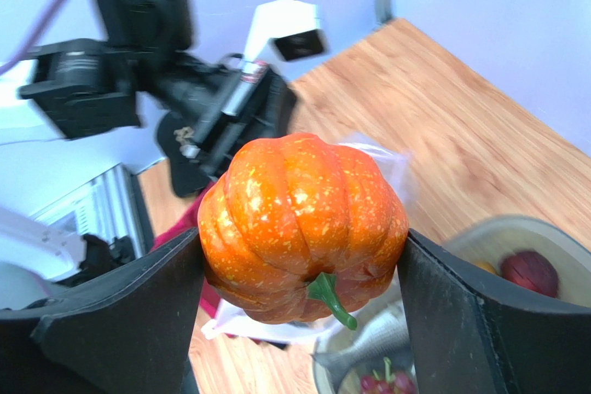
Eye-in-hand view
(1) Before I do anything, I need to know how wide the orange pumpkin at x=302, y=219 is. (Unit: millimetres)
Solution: 78
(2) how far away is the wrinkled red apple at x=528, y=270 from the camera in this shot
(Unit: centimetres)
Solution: 43.5
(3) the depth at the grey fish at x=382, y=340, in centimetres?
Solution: 45.8
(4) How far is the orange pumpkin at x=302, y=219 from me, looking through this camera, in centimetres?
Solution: 11.4
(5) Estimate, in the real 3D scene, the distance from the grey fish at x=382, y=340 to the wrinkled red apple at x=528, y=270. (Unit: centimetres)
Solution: 20.2
